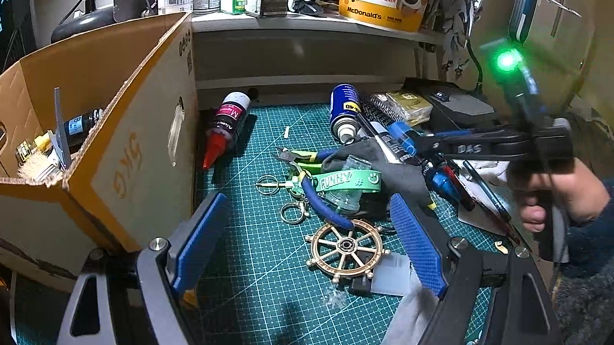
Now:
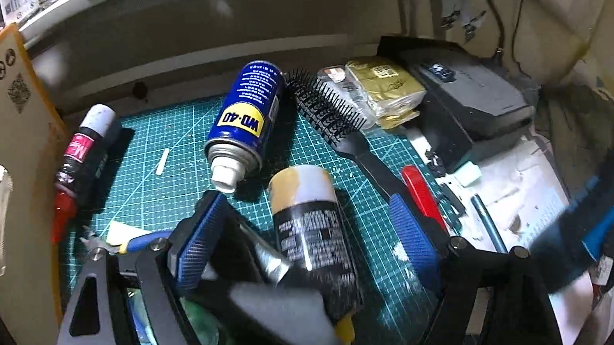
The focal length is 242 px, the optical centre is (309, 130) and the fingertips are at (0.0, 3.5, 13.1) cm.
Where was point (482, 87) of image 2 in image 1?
[465, 103]
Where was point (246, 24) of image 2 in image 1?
[328, 63]
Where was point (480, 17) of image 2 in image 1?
[465, 63]
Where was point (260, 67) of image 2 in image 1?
[347, 87]
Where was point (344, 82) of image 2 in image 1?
[386, 102]
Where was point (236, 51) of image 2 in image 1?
[321, 79]
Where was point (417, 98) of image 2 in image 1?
[428, 110]
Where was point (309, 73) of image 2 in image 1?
[366, 96]
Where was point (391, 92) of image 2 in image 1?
[414, 106]
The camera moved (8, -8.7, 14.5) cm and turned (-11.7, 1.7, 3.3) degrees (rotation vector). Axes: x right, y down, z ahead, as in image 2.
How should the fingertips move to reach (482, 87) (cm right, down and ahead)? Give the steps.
Match in image 1: (465, 103)
Lens distortion: significant, but it mostly cancels in the depth
Corrected for the turn = (465, 103) rotated by (11.7, -1.7, -3.3) degrees = (459, 43)
Disparity in y = 43 − 87 = -44 px
Pixels from centre = 43 − 130 = -87 px
Depth = (focal length × move down − pixels from centre × move ahead) / disparity = (242 × (-8.7) − (-87) × 14.5) / (-44) = (-2105.4 − (-1261.5)) / (-44) = -843.9 / (-44) = 19.2 cm
Right of the camera ≈ 17.3 cm
Down from the camera ≈ -4.3 cm
From the fingertips = (right, down, depth) − fingertips = (17.3, -4.3, 19.2) − (0.0, 3.5, 13.1) = (17.3, -7.8, 6.1) cm
If I closed now, would that point be between the fingertips? no
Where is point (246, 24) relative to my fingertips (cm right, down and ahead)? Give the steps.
Match in image 1: (328, 63)
Lens distortion: too large to triangulate
Depth by eye ≈ 24.4 cm
Right of the camera ≈ -6.9 cm
Down from the camera ≈ -11.8 cm
From the fingertips = (right, down, depth) − fingertips = (-6.9, -11.8, 24.4) − (0.0, 3.5, 13.1) = (-6.9, -15.3, 11.3) cm
If I closed now, would that point be between the fingertips? no
